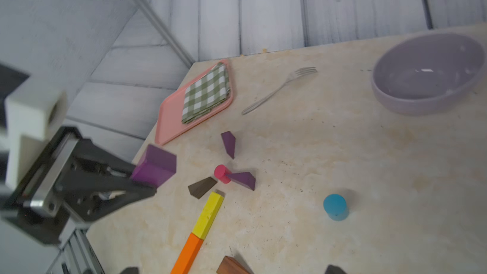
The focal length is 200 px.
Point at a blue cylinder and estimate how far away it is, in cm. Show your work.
Position in the image: (335, 207)
Edges: (330, 195), (342, 219)
Span in pixels = √((342 − 330)² + (219 − 195)²) = 27 px
True span ≈ 3.6 cm
Distance = focal length × true span ÷ span in pixels = 200 × 3.6 ÷ 27 = 26.7 cm
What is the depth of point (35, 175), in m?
0.165
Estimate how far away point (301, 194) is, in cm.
33.8
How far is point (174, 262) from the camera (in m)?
0.416
